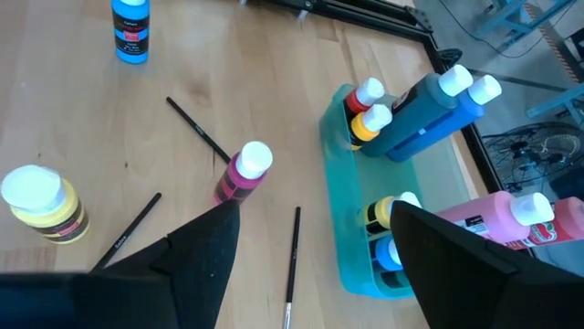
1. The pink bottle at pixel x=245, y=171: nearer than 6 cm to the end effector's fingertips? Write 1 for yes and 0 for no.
0
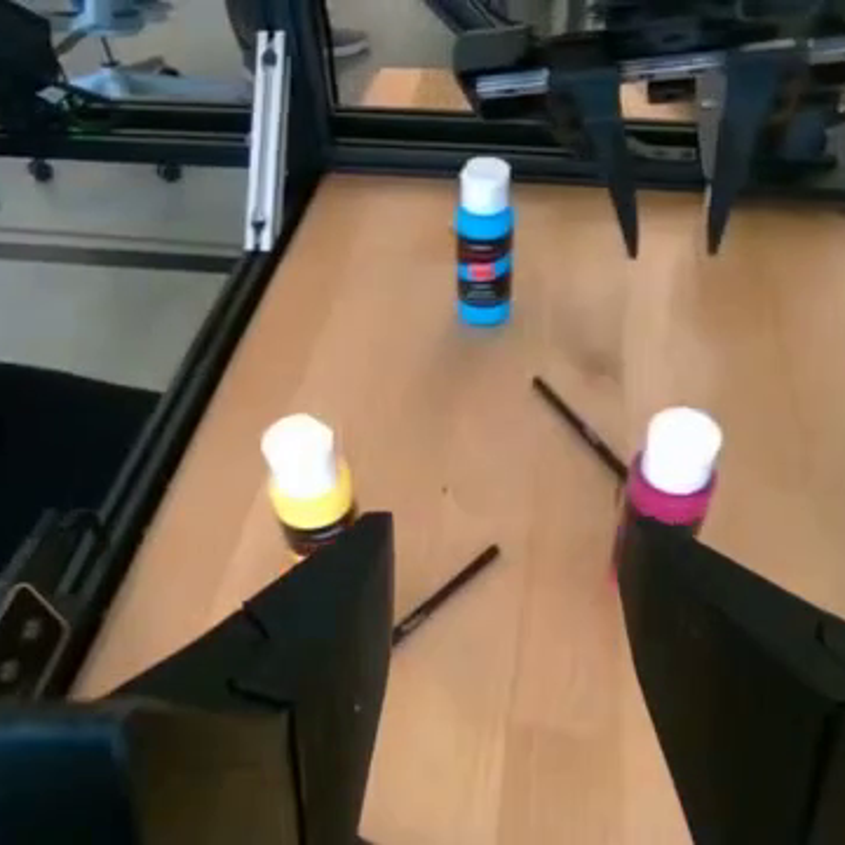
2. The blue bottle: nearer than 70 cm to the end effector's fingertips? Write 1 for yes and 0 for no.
1
